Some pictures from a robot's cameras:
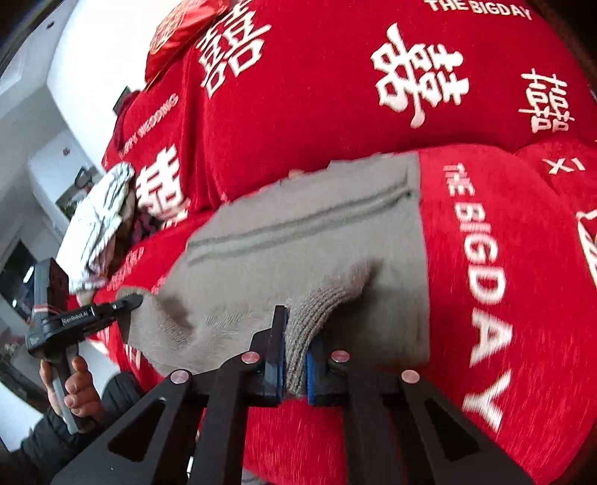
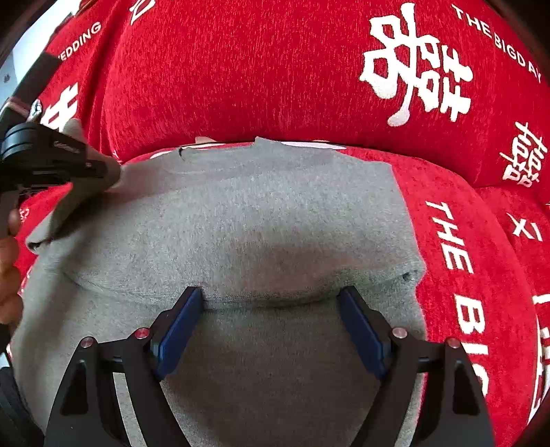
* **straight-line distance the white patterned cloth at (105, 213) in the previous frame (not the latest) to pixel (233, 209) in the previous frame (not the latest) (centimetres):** 63.6
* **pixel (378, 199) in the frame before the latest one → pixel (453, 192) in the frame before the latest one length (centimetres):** 9.8
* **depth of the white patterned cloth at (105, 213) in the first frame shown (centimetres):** 66.5
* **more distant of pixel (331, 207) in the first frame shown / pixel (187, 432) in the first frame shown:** pixel (331, 207) in the first frame shown
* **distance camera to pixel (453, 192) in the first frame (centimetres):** 21.5
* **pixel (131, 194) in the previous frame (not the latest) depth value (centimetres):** 78.6
